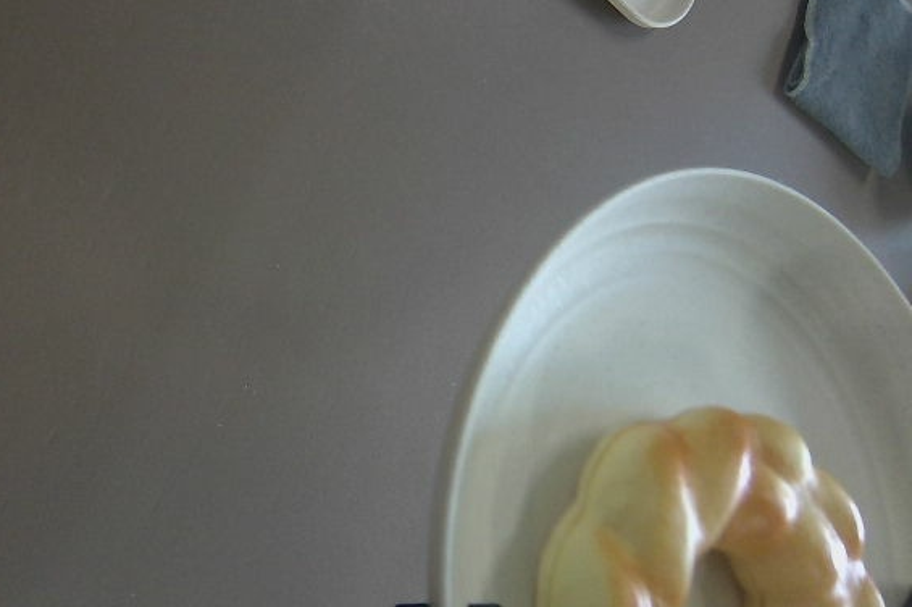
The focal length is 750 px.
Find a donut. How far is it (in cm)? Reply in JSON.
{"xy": [694, 483], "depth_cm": 16.9}
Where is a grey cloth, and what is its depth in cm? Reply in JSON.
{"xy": [849, 79], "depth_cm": 50.9}
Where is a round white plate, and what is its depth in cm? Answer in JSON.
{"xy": [709, 286], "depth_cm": 21.1}
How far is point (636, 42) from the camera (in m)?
0.421
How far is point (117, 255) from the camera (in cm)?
29.2
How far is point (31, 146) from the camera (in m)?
0.275
